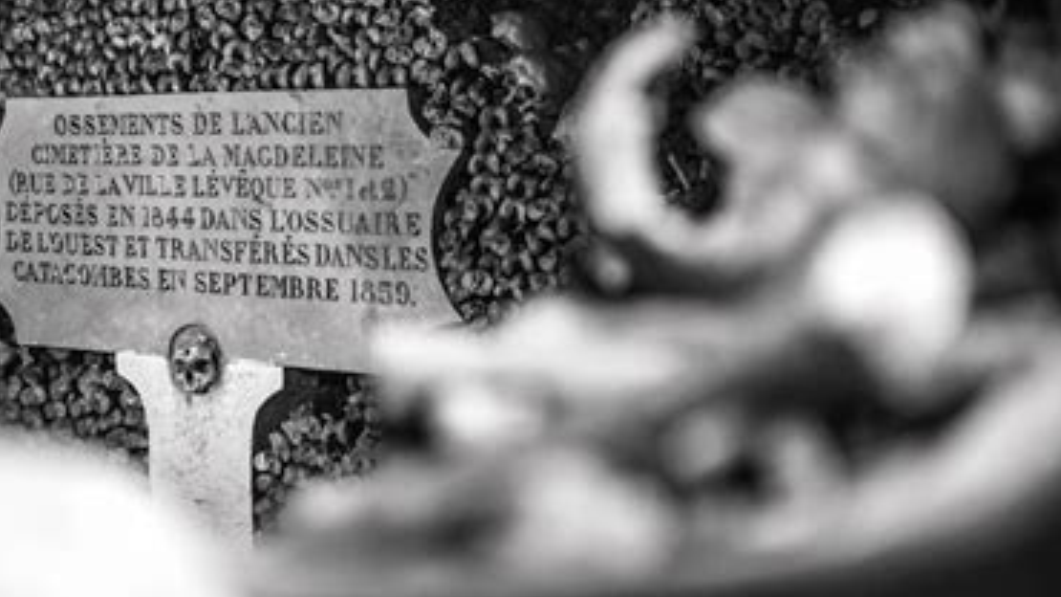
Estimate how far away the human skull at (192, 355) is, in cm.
365.4
